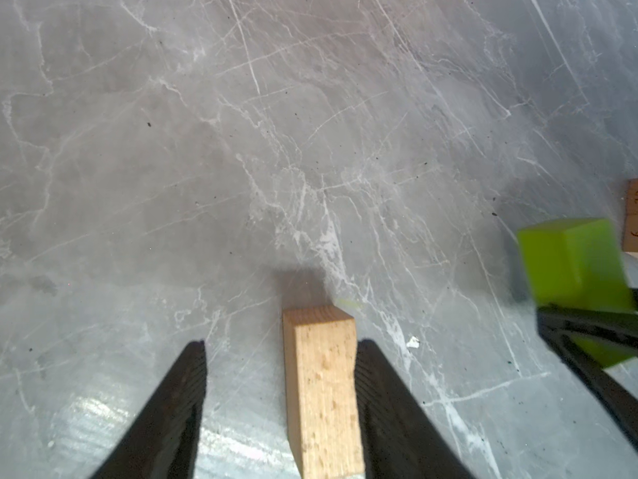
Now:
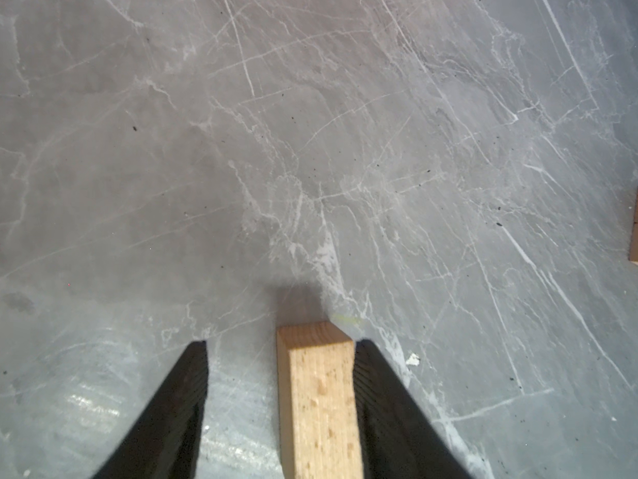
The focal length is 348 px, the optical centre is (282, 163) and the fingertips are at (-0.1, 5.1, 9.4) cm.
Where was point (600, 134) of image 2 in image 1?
[591, 128]
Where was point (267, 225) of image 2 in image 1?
[272, 214]
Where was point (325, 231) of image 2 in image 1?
[328, 220]
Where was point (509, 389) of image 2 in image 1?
[507, 372]
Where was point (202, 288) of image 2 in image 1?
[212, 272]
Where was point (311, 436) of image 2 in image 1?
[316, 407]
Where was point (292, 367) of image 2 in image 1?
[297, 342]
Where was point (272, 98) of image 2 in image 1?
[276, 96]
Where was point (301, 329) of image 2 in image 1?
[305, 311]
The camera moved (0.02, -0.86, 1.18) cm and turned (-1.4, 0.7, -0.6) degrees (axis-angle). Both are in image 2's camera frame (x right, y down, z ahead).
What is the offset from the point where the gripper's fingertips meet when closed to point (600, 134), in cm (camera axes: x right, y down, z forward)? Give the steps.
Same point in image 1: (591, 128)
Lens distortion: small
With the camera's turn undone = (591, 128) rotated by (1.4, -0.7, 0.6) degrees = (585, 123)
Shift in x = 585 - 600 = -15 px
Pixels from centre = 585 - 282 = 303 px
Depth = (focal length · move right - pixels from centre · move ahead) / shift = (348 · 0.02 - 303 · 1.18) / (-15) = (6.96 - 357.54) / (-15) = -350.58 / (-15) = 23.4 cm
Right of the camera ≈ 21.5 cm
Down from the camera ≈ -1.8 cm
From the fingertips = (right, down, depth) - fingertips = (21.5, -1.8, 23.4) - (-0.1, 5.1, 9.4) = (21.6, -6.9, 14.0) cm
Is that point where the fingertips would close? no
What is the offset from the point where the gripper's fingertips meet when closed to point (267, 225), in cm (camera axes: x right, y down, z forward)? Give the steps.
Same point in image 1: (272, 214)
Lens distortion: small, but non-square pixels can throw off triangulation
Estimated depth ≈ 18.0 cm
Right of the camera ≈ -0.8 cm
Down from the camera ≈ 3.0 cm
From the fingertips = (right, down, depth) - fingertips = (-0.8, 3.0, 18.0) - (-0.1, 5.1, 9.4) = (-0.7, -2.1, 8.6) cm
Is that point where the fingertips would close? no
